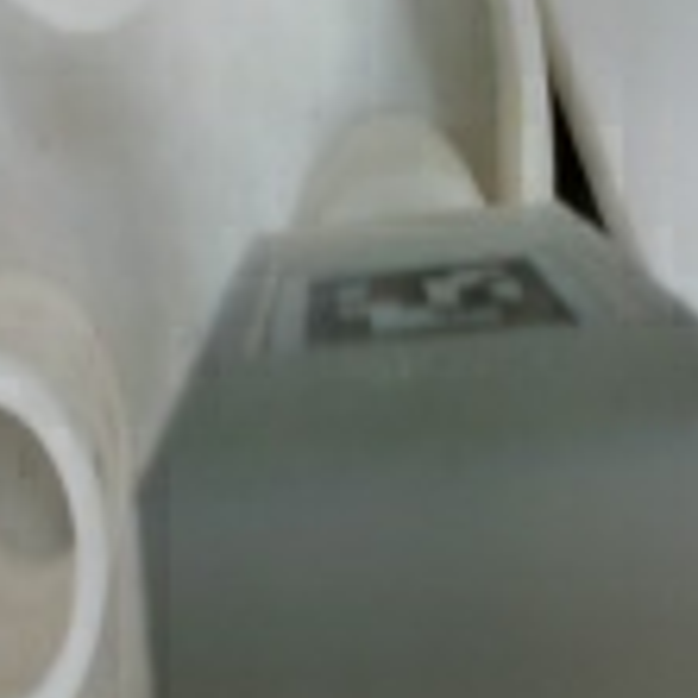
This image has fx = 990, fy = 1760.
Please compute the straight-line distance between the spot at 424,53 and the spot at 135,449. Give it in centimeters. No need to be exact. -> 6 cm
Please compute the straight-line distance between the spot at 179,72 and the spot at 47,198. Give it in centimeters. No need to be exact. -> 2 cm
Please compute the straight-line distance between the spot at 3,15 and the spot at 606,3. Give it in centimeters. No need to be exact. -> 8 cm
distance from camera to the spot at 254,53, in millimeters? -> 143 mm
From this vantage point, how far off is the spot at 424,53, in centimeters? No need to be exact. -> 14 cm
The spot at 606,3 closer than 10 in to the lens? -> yes
